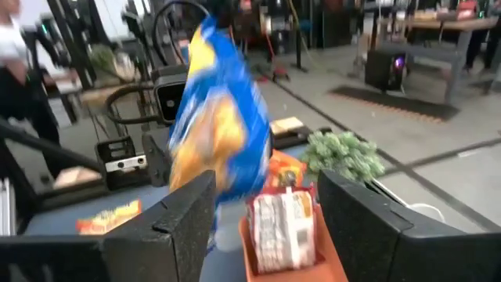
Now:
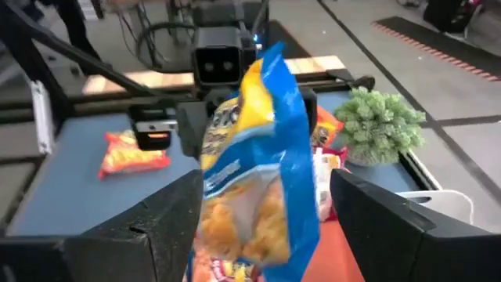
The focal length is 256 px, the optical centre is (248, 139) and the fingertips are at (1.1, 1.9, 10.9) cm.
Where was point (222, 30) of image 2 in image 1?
[178, 75]
